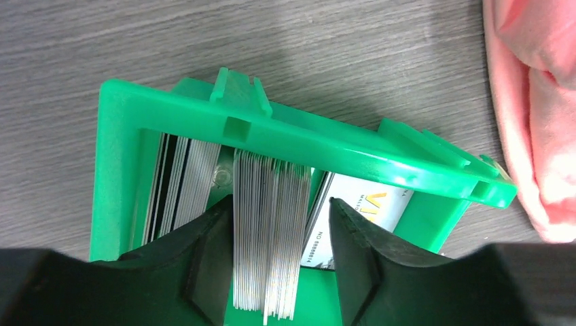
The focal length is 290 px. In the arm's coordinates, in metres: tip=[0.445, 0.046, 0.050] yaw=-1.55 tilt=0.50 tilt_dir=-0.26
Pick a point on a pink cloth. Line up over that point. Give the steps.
Pink cloth: pixel (528, 25)
Where the gripper would land: (282, 199)
Gap right in the picture: about 0.111 m
Gap up in the picture: about 0.081 m
Picture right, in the arm's axes = (cos(yaw), sin(yaw)) = (cos(-1.55), sin(-1.55)) = (0.021, -1.000)
Picture up, in the arm's axes = (-sin(yaw), cos(yaw)) = (1.000, 0.021)
Move = gap right * picture right + gap up * picture up = 0.111 * (0.021, -1.000) + 0.081 * (1.000, 0.021) = (0.083, -0.109) m
Goal = tip + move = (0.445, 0.046) + (0.083, -0.109) = (0.528, -0.063) m
Distance to move = sqrt(0.083^2 + (-0.109)^2) = 0.137 m
Lined up before moving (within 0.02 m)? 0.137 >= 0.02, so no
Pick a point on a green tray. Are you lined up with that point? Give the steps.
Green tray: pixel (223, 112)
Where the gripper would land: (282, 199)
Gap right in the picture: about -0.023 m
Gap up in the picture: about 0.055 m
Picture right, in the arm's axes = (cos(yaw), sin(yaw)) = (cos(-1.55), sin(-1.55)) = (0.021, -1.000)
Picture up, in the arm's axes = (-sin(yaw), cos(yaw)) = (1.000, 0.021)
Move = gap right * picture right + gap up * picture up = -0.023 * (0.021, -1.000) + 0.055 * (1.000, 0.021) = (0.055, 0.024) m
Goal = tip + move = (0.445, 0.046) + (0.055, 0.024) = (0.500, 0.070) m
Distance to move = sqrt(0.055^2 + 0.024^2) = 0.060 m
Lined up (within 0.02 m)? 0.060 >= 0.02, so no
